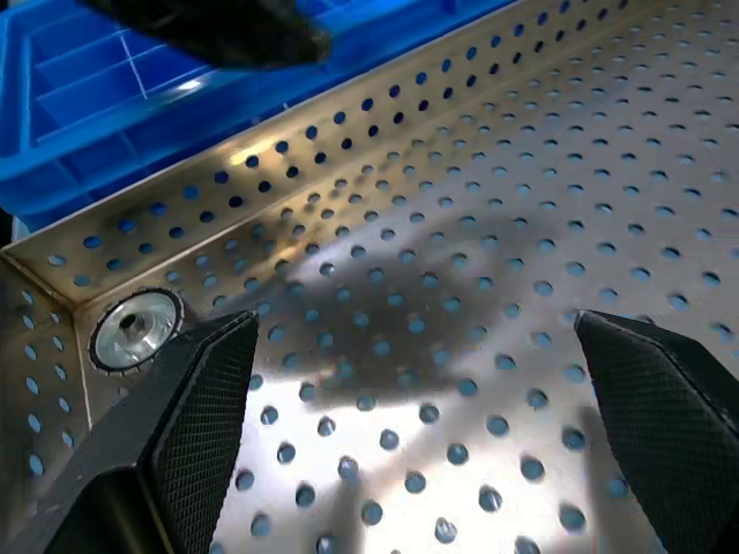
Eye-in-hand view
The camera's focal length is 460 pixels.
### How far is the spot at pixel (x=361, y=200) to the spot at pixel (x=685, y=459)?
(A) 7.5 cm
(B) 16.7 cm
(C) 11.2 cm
(B)

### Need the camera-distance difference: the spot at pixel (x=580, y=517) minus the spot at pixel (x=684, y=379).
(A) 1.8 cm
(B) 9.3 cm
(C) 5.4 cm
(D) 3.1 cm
(C)

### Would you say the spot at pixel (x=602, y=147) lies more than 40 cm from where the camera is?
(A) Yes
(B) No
(B)

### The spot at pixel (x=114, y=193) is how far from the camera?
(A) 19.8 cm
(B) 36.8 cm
(A)

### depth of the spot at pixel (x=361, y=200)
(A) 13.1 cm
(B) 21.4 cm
(B)

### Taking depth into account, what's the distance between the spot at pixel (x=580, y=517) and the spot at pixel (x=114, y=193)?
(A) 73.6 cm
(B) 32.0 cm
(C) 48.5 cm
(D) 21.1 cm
(D)

